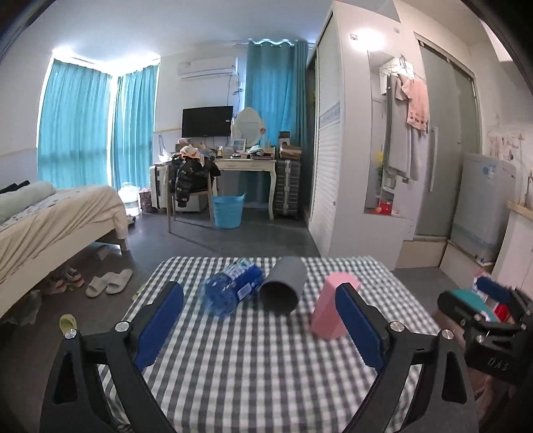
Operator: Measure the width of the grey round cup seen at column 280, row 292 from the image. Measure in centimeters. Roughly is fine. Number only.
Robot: 6
